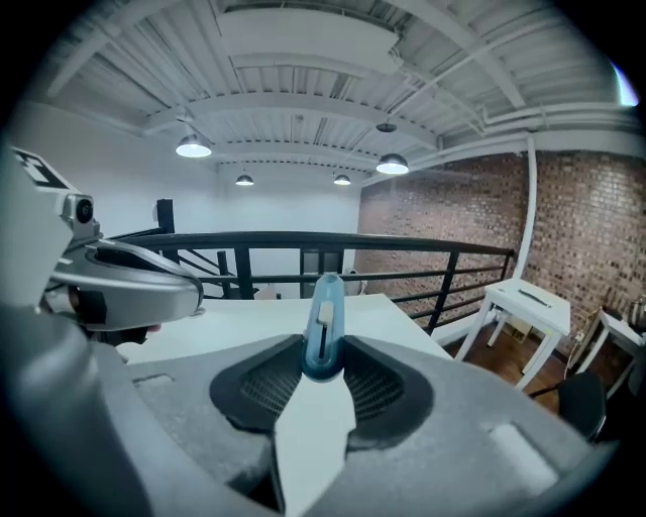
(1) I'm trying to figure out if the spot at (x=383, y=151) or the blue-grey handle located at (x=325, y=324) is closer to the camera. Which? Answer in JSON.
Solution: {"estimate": "blue-grey handle located at (x=325, y=324)"}
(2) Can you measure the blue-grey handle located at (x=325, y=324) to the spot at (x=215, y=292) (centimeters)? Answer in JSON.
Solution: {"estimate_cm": 581.2}
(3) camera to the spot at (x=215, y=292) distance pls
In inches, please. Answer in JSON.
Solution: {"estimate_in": 177.9}
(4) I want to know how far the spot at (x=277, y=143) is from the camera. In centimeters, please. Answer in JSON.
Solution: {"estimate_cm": 341.8}
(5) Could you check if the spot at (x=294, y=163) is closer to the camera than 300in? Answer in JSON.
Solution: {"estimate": true}
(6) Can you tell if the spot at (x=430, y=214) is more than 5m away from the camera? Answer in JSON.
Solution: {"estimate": false}
